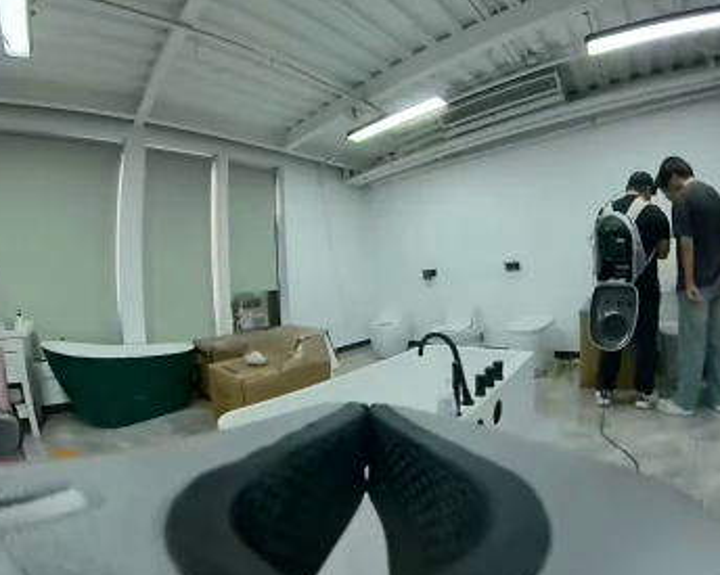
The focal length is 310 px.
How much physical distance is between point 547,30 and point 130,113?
3.790m

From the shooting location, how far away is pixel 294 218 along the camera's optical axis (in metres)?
4.053

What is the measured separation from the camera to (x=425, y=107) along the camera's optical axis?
2597 mm

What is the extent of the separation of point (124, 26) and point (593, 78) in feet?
13.955

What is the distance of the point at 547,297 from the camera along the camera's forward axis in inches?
127.91

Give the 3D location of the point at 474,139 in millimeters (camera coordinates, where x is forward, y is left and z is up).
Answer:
(3177, -1284, 1652)

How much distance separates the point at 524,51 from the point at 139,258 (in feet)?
13.481

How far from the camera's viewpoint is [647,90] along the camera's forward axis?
73.55 inches

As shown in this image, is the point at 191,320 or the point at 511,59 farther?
the point at 191,320

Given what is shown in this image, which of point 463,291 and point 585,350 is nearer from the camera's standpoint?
point 585,350

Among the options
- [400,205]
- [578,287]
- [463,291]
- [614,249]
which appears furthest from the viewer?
[400,205]

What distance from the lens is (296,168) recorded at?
13.371 feet

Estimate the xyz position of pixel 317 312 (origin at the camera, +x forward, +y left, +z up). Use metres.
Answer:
(4.276, 0.578, -0.344)

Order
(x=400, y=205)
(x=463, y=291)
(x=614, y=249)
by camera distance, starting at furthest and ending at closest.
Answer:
(x=400, y=205), (x=463, y=291), (x=614, y=249)

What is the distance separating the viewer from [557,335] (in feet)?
10.481

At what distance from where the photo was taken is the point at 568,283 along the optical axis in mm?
3074

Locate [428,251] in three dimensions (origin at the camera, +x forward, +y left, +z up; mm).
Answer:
(4264, -936, 481)

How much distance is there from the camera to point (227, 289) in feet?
11.211

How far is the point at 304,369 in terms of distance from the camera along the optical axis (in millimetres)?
2342

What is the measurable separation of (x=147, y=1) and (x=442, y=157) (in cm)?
361.7

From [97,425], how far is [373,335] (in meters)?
3.115

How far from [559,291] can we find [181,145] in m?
4.489

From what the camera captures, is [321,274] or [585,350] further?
[321,274]
